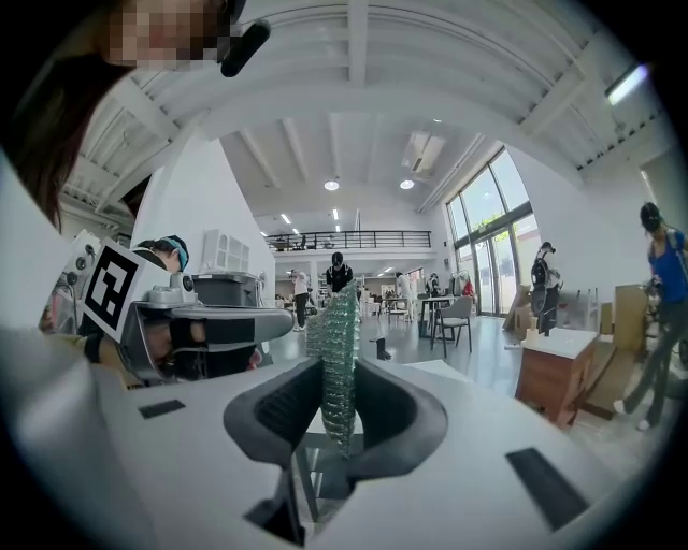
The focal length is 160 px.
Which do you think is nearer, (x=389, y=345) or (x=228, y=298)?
(x=228, y=298)

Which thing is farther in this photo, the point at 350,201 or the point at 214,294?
the point at 350,201

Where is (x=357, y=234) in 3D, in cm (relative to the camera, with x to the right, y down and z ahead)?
(72.2, -182.2, 665.0)

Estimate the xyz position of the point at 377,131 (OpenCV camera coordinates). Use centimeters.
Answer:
(114.9, -448.1, 387.4)

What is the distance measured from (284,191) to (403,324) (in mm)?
6784

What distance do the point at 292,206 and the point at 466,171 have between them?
6371 millimetres

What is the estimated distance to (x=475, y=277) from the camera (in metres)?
4.182

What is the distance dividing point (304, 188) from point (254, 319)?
7430 millimetres

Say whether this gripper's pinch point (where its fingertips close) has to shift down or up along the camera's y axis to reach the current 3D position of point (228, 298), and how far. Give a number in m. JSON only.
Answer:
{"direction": "down", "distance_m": 0.100}

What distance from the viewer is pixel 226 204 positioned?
2.431m

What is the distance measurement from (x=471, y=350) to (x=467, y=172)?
16.264ft

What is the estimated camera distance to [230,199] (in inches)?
100.06

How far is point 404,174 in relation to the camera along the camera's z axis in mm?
5506

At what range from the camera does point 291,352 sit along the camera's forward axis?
7.300ft

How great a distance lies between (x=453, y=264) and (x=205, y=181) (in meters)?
6.983

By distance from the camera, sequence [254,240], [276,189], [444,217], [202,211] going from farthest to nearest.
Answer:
[276,189] → [444,217] → [254,240] → [202,211]

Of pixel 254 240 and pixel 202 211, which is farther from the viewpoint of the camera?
pixel 254 240

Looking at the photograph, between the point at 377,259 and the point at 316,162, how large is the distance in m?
4.450

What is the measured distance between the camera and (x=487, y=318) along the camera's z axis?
3.391 meters

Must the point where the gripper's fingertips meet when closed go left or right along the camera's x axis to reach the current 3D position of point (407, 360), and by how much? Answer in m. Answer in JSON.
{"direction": "right", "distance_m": 0.859}

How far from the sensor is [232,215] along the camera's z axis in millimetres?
2637

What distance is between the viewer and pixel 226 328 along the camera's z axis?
10.3 centimetres

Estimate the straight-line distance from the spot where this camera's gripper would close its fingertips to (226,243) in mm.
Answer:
2845

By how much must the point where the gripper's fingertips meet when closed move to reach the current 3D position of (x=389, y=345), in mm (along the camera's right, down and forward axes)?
(814, 1050, 2361)

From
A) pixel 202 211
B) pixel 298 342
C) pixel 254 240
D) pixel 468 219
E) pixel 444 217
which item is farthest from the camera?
pixel 444 217

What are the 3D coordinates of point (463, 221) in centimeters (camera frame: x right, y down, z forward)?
(424.7, -193.2, 460.1)

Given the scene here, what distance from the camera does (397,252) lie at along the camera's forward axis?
20.501 ft
